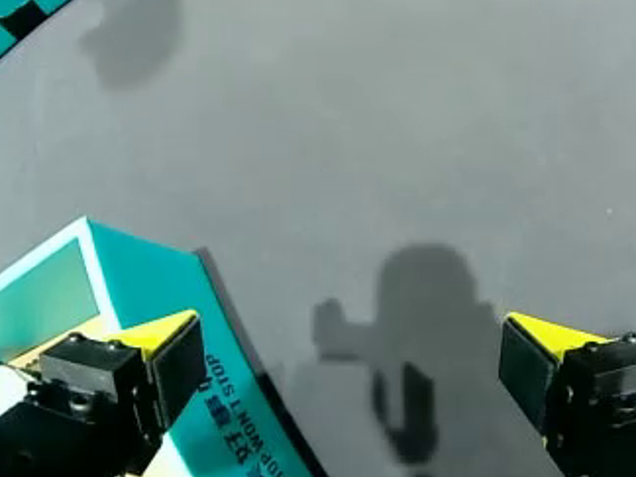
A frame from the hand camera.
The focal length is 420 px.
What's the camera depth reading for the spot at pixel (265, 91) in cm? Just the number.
34.1
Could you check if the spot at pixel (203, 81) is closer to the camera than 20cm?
nope
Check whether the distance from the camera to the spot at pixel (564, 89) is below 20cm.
nope
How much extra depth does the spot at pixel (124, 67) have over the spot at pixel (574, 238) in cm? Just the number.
9.3
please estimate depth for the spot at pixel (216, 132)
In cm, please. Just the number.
34.2
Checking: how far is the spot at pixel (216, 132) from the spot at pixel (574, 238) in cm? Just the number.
30.7
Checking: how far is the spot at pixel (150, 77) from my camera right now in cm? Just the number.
36.5
